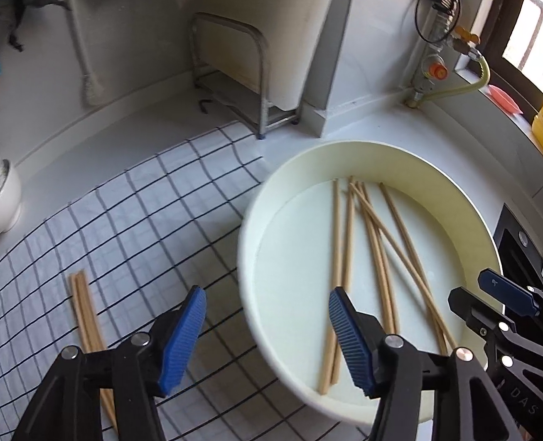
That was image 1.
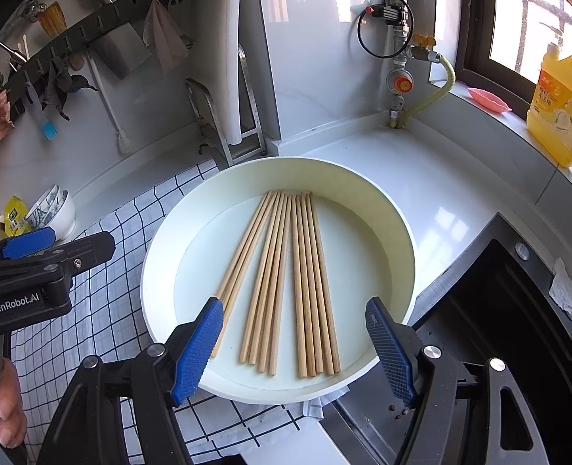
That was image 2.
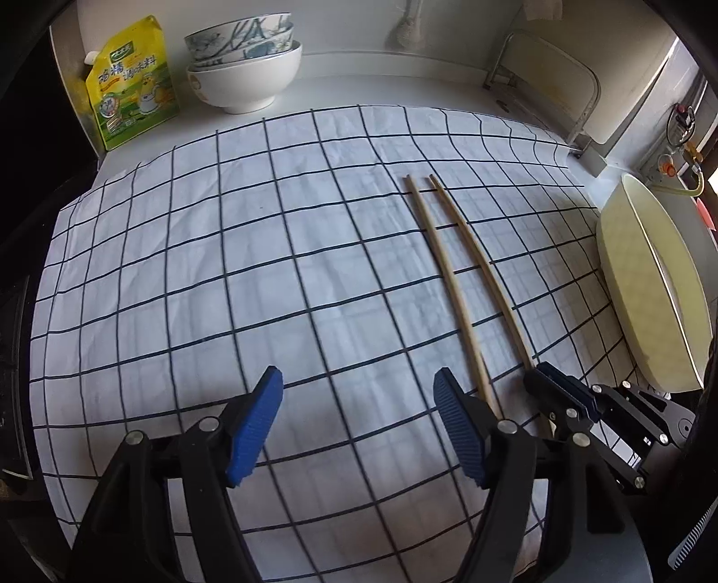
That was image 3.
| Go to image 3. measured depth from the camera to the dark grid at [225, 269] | 165 mm |
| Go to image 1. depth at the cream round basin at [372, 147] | 273 mm |
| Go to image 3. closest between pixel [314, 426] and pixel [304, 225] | Pixel [314, 426] |
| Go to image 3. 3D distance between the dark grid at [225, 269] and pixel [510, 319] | 198 mm |
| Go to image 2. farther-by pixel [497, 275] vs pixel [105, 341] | 42 mm |
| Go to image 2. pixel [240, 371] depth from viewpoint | 210 mm |
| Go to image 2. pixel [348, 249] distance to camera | 284 mm |
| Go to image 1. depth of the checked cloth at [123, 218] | 282 mm |
